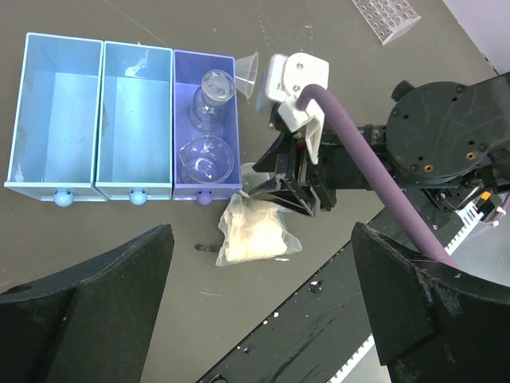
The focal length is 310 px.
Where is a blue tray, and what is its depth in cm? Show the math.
Location: (52, 163)
Edge pixels: (54, 198), (73, 38)
Size in the image = √((73 − 54)² + (198 − 38)²) = 161 px
Physical size ≈ 17.4 cm
Depth = focal length × physical size ÷ size in the image = 310 × 17.4 ÷ 161 = 33.5 cm
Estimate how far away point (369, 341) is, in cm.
43.0
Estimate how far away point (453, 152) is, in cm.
17.2
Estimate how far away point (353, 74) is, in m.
0.53
